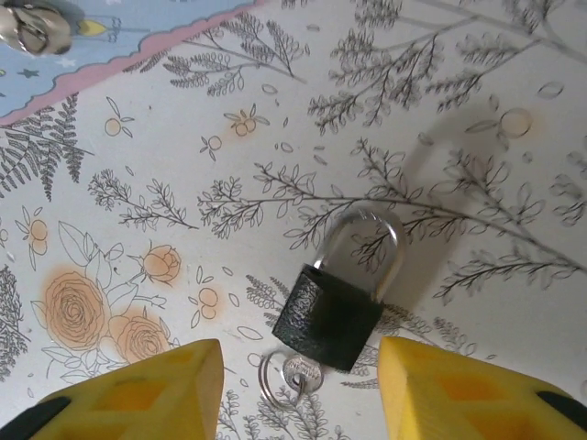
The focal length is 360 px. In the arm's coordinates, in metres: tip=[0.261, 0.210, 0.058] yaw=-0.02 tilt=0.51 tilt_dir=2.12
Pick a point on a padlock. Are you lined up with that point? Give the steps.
Padlock: at (327, 316)
Spot straight below the gripper: (323, 324)
Offset right in the picture ≈ 0.001 m
Offset up in the picture ≈ 0.002 m
Picture right, in the arm's axes = (cos(yaw), sin(yaw)) = (cos(-0.02), sin(-0.02)) = (1.000, -0.020)
Picture up, in the arm's axes = (-sin(yaw), cos(yaw)) = (0.020, 1.000)
Move = offset right × picture right + offset up × picture up = 0.001 × (1.000, -0.020) + 0.002 × (0.020, 1.000) = (0.001, 0.002) m
Goal = tip + move = (0.261, 0.210) + (0.001, 0.002) = (0.262, 0.212) m
Length of the move = √(0.001² + 0.002²) = 0.002 m
Lined up (within 0.02 m)? 0.002 < 0.02, so yes
